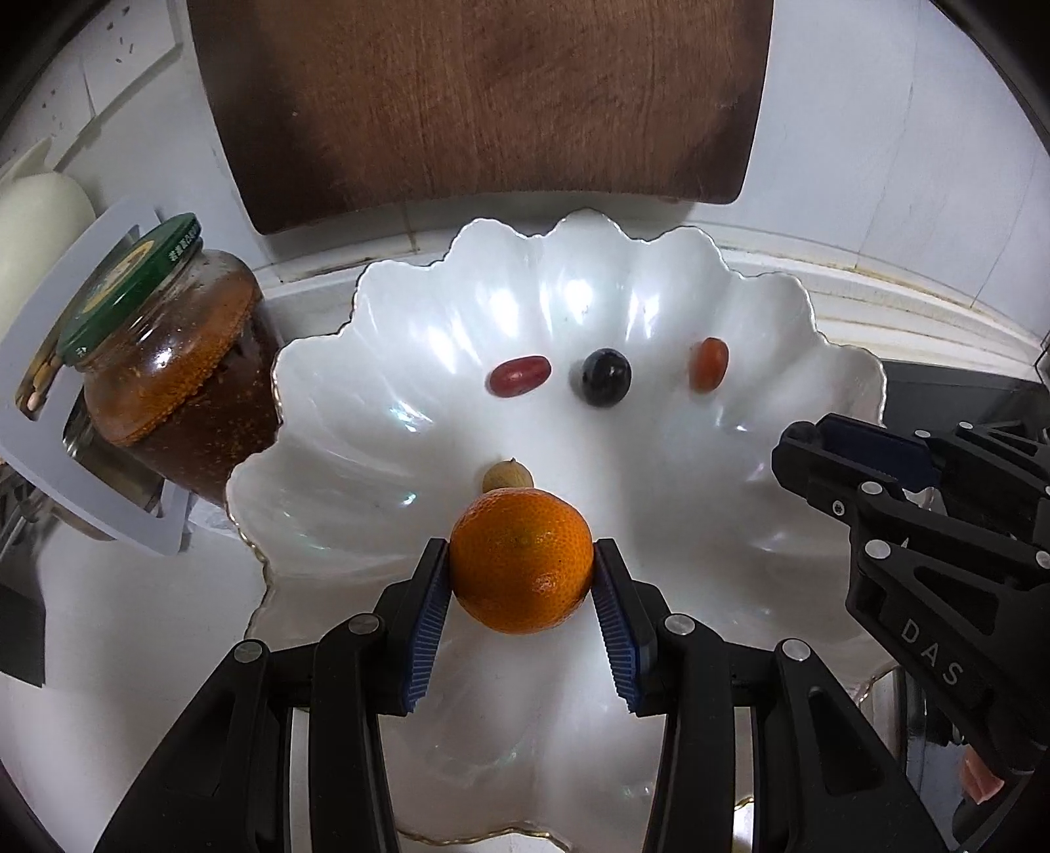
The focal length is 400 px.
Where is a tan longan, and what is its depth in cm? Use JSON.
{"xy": [507, 478], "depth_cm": 16.6}
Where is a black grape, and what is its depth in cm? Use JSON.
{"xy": [606, 376], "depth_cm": 19.1}
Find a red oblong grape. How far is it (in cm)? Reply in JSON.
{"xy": [520, 376], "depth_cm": 20.3}
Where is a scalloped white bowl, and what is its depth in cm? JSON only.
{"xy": [315, 420], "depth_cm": 15.8}
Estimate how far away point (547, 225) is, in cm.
21.7
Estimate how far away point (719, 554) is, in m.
0.163
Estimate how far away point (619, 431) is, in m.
0.199
